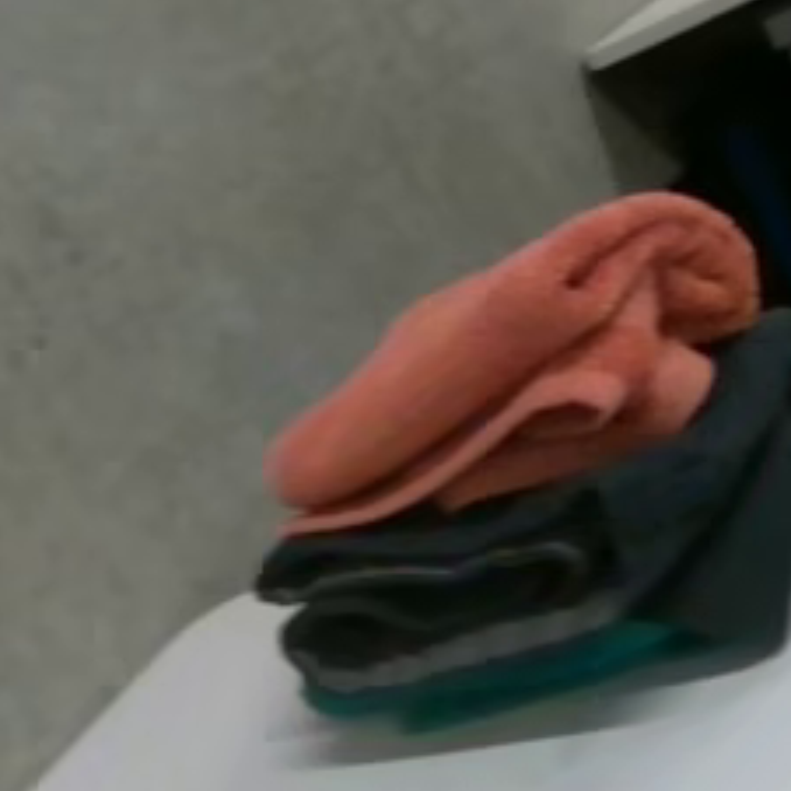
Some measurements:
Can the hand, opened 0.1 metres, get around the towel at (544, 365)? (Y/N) Y
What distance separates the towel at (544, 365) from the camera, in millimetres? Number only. 527
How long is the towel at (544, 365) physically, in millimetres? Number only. 233
